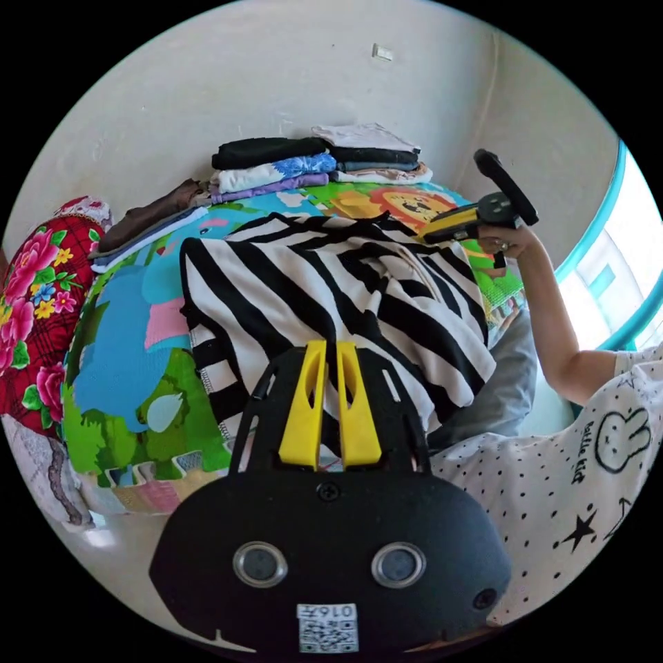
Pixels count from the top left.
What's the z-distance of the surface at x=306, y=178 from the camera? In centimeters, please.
60.6 cm
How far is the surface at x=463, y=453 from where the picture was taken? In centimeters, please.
32.8 cm
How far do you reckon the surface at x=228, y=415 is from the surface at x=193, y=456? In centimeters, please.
8.8 cm
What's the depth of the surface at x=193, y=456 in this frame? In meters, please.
0.205 m
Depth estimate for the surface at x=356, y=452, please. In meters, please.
0.062 m
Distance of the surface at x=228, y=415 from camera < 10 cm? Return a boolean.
False
